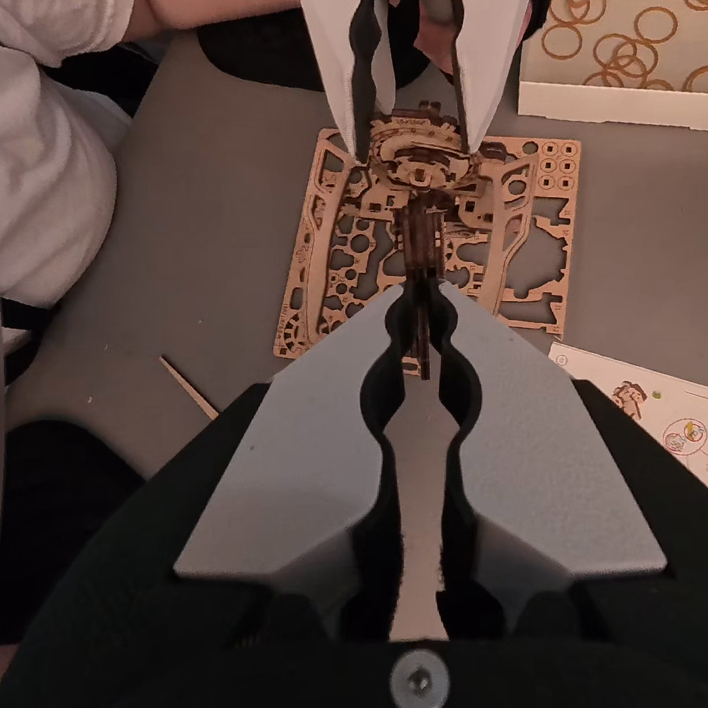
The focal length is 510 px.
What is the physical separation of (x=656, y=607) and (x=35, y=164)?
0.363 meters

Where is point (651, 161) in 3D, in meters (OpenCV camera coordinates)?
(0.190, -0.124, 0.293)

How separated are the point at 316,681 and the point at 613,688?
0.029m

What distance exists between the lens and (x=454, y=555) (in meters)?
0.077

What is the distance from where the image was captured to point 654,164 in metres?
0.292

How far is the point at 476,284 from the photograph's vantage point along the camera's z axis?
30.9 centimetres

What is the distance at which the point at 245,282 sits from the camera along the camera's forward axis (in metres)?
0.358

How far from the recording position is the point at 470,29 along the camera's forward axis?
13.9 centimetres

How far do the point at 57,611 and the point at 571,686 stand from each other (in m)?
0.059

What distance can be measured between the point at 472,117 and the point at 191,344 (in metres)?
0.269

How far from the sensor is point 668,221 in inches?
11.19

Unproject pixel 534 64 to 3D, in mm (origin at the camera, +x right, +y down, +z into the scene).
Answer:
(125, -200, 324)

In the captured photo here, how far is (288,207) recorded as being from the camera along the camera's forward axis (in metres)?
0.359

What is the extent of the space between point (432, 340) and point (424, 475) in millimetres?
188

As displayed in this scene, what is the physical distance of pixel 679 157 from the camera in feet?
0.944

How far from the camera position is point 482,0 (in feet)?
0.458

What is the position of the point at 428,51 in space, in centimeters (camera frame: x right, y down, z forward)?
(3.6, -14.2, 22.6)

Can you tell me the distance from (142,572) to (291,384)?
3.9cm
